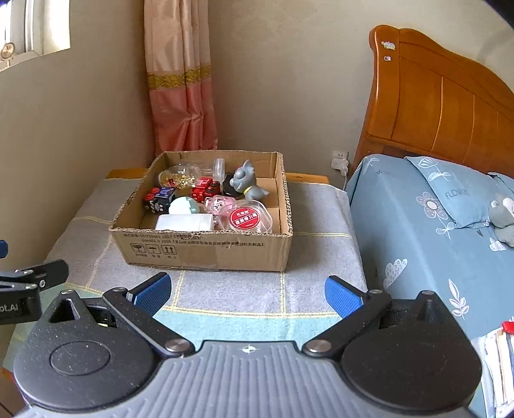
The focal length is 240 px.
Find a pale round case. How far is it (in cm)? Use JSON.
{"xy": [183, 206], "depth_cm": 39.1}
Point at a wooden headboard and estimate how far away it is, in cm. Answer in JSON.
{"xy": [434, 96], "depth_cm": 73.0}
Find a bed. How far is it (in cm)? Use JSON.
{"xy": [418, 241], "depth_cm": 55.4}
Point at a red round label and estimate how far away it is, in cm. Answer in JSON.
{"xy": [246, 217], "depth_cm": 35.4}
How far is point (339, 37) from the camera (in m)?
0.767
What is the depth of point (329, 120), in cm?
104.9
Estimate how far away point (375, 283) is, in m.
0.722
